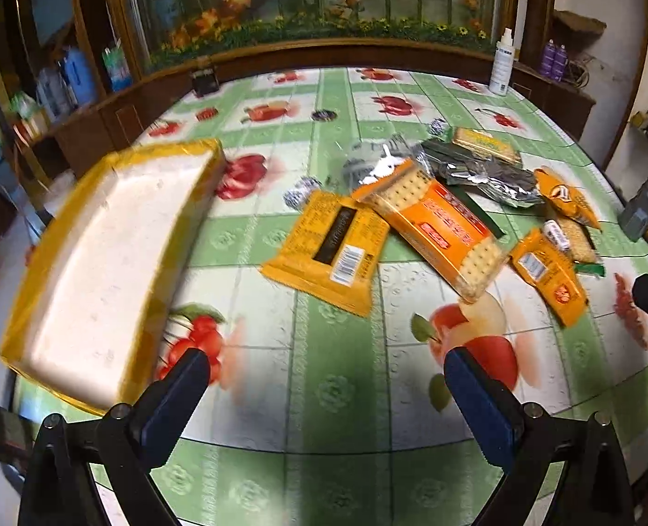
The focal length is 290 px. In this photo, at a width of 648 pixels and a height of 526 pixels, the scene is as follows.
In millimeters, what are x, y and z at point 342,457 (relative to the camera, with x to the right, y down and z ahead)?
(10, 108, 133)

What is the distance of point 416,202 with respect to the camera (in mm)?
199

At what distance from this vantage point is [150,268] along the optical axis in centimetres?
22.2

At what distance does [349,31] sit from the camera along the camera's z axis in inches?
37.31

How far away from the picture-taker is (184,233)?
0.704 feet

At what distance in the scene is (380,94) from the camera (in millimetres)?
433

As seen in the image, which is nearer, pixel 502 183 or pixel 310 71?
pixel 502 183

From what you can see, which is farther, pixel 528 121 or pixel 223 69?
pixel 223 69

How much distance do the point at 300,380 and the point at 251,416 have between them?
0.038 metres

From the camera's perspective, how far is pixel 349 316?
0.618 ft

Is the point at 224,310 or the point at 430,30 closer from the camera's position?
the point at 224,310

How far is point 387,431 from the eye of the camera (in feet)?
0.461

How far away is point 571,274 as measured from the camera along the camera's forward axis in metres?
0.173

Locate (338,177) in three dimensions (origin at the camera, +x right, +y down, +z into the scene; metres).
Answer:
(0.014, -0.087, 0.282)

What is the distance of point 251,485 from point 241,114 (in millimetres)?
476

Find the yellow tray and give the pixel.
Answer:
[61,334]

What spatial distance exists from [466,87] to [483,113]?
171mm

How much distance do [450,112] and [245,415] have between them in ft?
1.605
